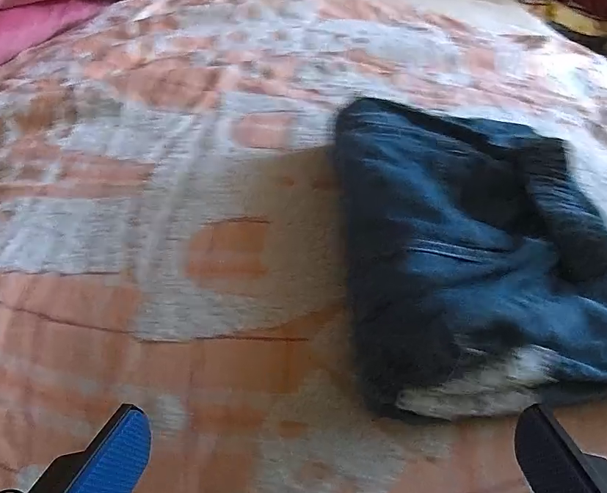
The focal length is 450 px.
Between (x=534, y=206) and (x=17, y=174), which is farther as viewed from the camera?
(x=17, y=174)

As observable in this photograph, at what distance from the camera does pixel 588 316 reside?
8.05 inches

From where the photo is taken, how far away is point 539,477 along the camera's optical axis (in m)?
0.085

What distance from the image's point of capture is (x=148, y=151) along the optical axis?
297 millimetres

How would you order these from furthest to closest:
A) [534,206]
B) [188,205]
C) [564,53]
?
[564,53], [188,205], [534,206]

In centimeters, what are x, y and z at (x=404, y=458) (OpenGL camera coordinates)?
(4.2, -8.9, -17.2)

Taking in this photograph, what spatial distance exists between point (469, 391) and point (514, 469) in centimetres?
5.0

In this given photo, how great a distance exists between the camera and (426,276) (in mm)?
172

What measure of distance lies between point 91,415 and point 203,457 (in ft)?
0.173

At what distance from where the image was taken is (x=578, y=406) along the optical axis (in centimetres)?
19.0

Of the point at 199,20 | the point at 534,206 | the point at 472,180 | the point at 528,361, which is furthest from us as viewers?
the point at 199,20

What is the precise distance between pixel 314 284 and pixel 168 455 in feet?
0.354

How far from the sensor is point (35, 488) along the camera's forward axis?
6.8cm

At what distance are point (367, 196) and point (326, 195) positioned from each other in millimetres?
66

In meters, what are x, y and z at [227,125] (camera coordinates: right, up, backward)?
(-0.056, 0.090, -0.323)

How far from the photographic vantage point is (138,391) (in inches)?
7.02

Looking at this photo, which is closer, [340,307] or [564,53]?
[340,307]

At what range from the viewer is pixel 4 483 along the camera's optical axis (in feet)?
0.472

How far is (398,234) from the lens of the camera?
0.629ft

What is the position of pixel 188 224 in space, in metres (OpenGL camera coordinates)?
(-0.064, 0.013, -0.249)

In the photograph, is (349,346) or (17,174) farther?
(17,174)

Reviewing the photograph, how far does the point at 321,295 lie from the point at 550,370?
0.115 m

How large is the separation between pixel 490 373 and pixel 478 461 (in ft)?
0.140
